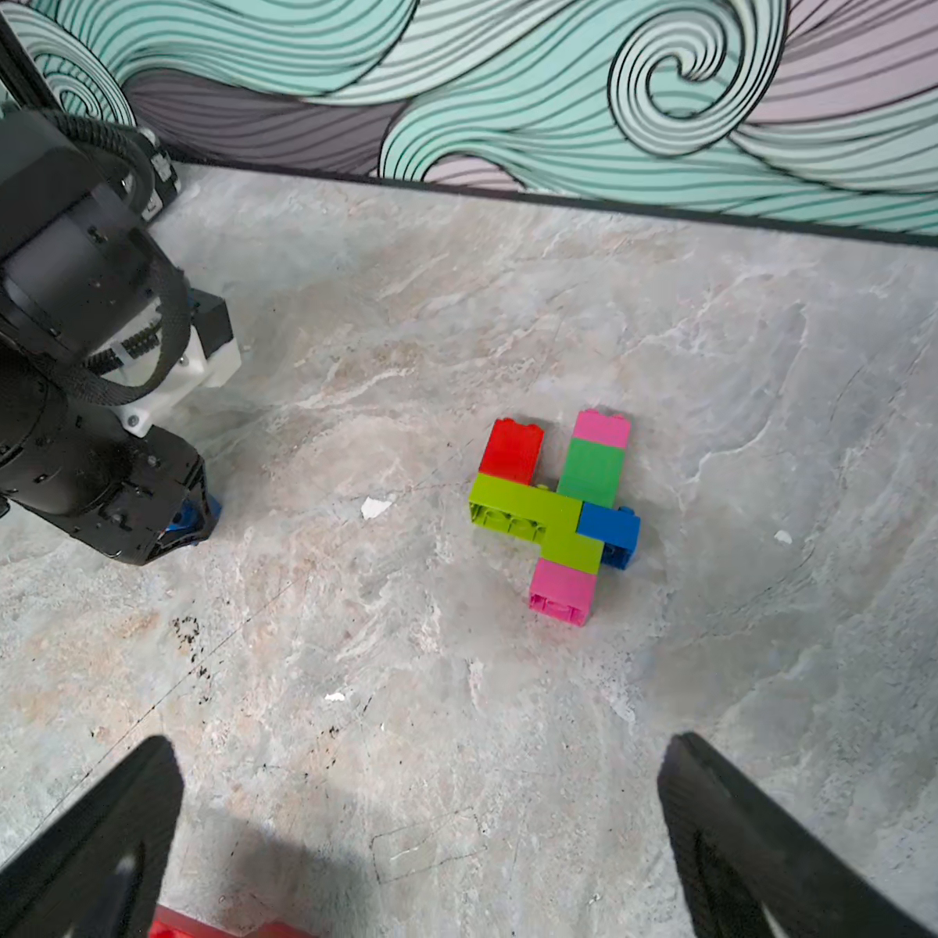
Suppose you trimmed away the left half of the picture. Would most of the small blue brick at pixel (610, 525) remain? -> yes
Would the horizontal pixel coordinate of the centre be smaller than that of the small blue brick at pixel (610, 525)? -> yes
